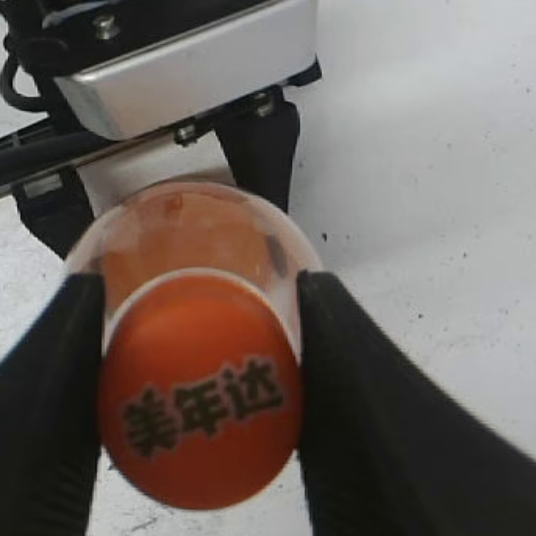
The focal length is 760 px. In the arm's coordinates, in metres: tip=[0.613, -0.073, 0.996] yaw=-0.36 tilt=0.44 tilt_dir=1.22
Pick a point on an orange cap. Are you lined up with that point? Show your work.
Orange cap: pixel (200, 407)
Going straight down, the gripper lands at: (203, 337)
Offset right in the picture ≈ 0.000 m
Offset up in the picture ≈ -0.004 m
Picture right, in the arm's axes = (cos(yaw), sin(yaw)) = (cos(-0.36), sin(-0.36)) = (0.936, -0.352)
Picture up, in the arm's axes = (-sin(yaw), cos(yaw)) = (0.352, 0.936)
Move = offset right * picture right + offset up * picture up = 0.000 * (0.936, -0.352) + (-0.004) * (0.352, 0.936) = (-0.001, -0.004) m
New position = tip + move = (0.613, -0.073) + (-0.001, -0.004) = (0.612, -0.077) m
Length of the move = sqrt((-0.001)^2 + (-0.004)^2) = 0.004 m
Lined up (within 0.02 m)? 0.004 < 0.02, so yes
